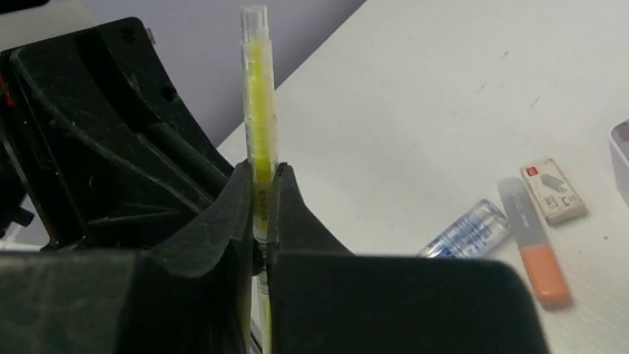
The real width of the small eraser at (556, 197) is roughly 3 cm.
The real-world length of the small eraser at (556, 197) comes to approximately 6 cm.
Taking its longest dimension, the orange highlighter at (548, 283) measures about 12 cm.
The image puts the orange highlighter at (548, 283) at a depth of 34 cm.
